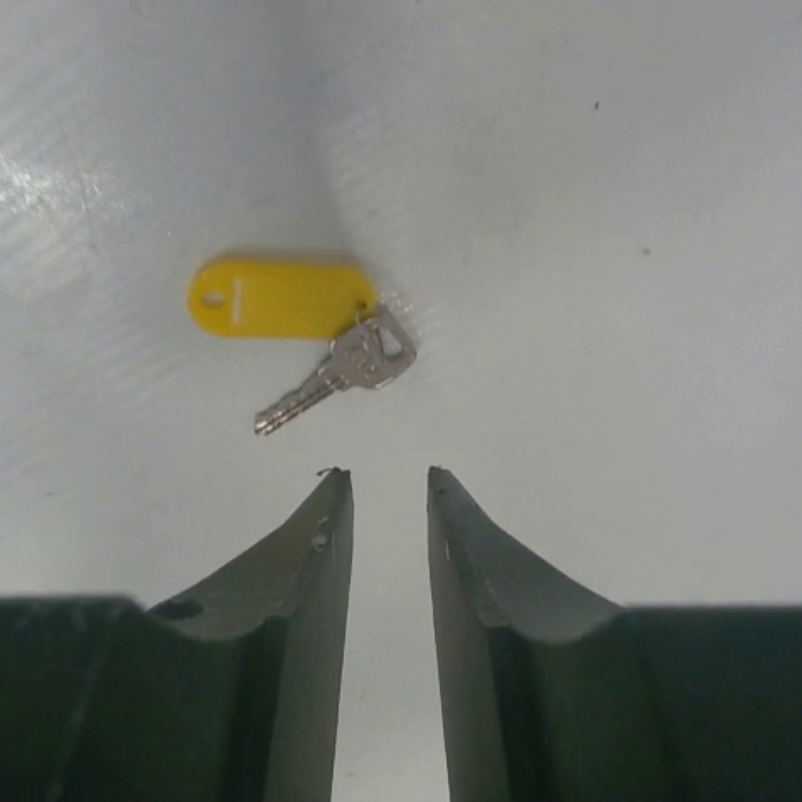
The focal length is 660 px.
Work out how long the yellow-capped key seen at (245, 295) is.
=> approximately 0.049 m
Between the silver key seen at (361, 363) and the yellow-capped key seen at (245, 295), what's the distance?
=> approximately 0.040 m
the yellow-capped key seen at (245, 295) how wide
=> approximately 0.022 m
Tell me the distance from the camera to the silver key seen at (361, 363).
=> approximately 0.190 m
